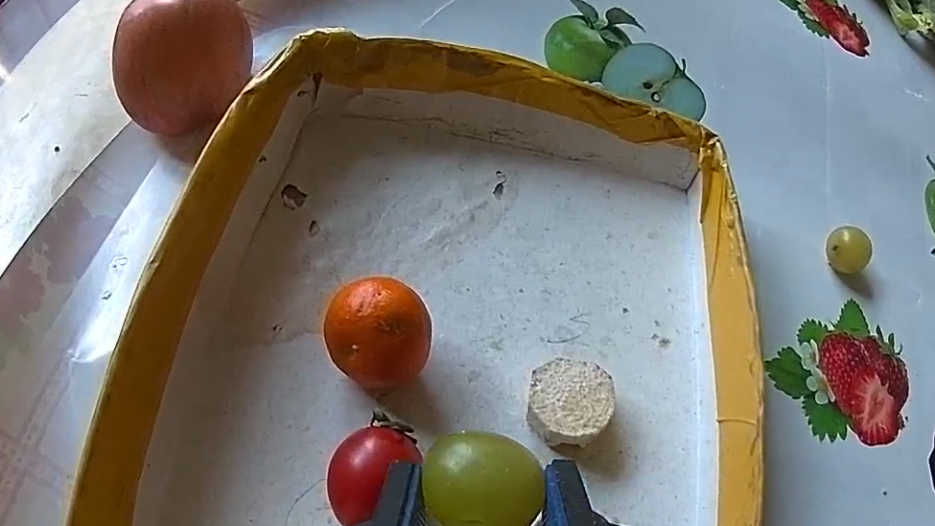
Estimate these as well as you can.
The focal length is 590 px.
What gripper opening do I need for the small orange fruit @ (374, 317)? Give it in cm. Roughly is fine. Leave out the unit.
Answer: 3
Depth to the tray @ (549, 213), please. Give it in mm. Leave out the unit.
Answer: 243
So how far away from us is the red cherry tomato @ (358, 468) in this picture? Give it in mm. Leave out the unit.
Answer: 161
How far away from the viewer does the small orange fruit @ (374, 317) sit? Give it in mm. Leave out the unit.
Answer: 176
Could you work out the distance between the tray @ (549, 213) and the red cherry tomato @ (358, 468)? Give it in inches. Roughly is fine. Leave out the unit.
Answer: 5
